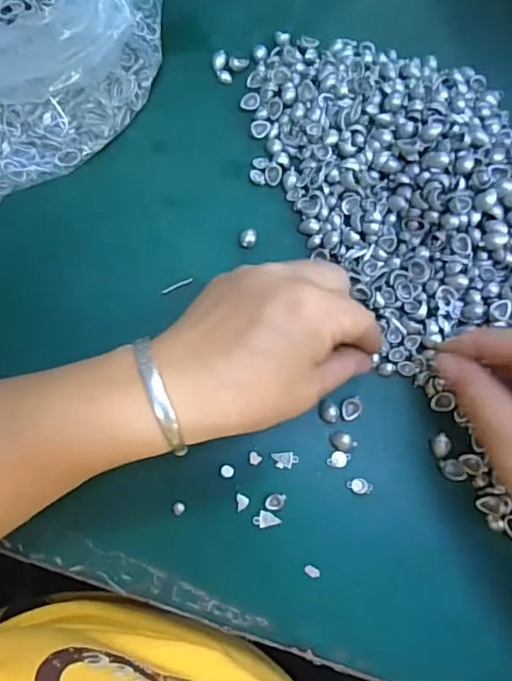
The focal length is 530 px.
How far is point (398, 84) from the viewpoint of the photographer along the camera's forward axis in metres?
0.326

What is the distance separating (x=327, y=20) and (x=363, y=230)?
15.1 cm

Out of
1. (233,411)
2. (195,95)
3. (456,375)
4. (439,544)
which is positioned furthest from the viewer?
(195,95)

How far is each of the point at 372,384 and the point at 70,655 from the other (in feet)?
0.638

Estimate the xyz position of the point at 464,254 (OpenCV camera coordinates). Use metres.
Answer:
(0.116, -0.050, 0.308)

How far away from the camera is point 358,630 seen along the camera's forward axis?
0.914 feet

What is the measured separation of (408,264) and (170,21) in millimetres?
221

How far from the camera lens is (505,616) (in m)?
0.287

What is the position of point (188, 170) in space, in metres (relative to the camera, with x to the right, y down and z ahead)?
(-0.042, -0.106, 0.320)

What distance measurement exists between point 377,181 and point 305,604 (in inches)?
9.40

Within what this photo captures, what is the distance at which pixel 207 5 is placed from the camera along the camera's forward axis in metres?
0.341

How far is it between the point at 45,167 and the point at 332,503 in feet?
0.838

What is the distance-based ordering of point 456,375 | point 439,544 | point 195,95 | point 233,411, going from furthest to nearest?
point 195,95, point 439,544, point 456,375, point 233,411

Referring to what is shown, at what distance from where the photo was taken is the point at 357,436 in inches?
11.65

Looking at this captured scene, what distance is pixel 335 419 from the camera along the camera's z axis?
0.967ft

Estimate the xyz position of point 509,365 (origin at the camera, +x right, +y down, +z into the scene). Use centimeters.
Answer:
(11.1, 1.0, 24.5)

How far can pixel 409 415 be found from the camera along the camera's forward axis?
0.301 meters

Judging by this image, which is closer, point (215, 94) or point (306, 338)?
point (306, 338)

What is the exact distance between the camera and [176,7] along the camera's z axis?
0.338 metres

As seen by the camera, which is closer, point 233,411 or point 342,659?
point 233,411

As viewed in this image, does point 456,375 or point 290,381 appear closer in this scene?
point 290,381

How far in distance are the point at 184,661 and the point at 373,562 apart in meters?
0.106

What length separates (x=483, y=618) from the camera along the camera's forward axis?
286mm
